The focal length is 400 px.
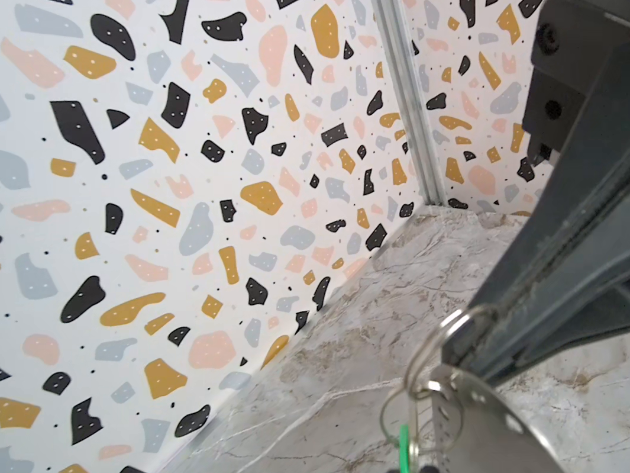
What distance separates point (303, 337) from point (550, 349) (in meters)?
0.537

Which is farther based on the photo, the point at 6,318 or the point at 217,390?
the point at 217,390

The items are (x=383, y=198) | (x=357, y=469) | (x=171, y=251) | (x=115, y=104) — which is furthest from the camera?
(x=383, y=198)

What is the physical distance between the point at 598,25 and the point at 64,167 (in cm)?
48.7

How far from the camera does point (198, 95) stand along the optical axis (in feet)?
1.756

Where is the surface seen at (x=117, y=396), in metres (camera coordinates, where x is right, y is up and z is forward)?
(-0.219, -0.175, 0.511)

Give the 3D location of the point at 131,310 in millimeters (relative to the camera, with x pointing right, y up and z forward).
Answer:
(-203, -82, 514)

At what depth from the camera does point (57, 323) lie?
0.473 m

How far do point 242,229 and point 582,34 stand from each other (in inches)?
20.51

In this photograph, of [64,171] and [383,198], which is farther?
[383,198]

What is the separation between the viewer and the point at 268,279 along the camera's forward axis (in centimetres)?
61.8

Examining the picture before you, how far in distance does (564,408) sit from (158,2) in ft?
1.942

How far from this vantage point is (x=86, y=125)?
18.68 inches

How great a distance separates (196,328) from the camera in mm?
562

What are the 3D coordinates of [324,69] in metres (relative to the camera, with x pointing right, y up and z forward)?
(0.022, 0.237, 0.640)

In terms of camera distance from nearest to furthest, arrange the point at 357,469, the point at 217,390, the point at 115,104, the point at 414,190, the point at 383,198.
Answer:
the point at 357,469 → the point at 115,104 → the point at 217,390 → the point at 383,198 → the point at 414,190

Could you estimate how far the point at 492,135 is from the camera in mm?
662

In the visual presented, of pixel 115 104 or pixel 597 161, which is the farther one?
pixel 115 104

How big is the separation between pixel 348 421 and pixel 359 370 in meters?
0.069

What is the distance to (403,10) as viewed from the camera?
677 mm

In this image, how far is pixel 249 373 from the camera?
613 mm

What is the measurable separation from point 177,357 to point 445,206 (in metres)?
0.506

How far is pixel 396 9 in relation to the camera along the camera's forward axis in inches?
26.68
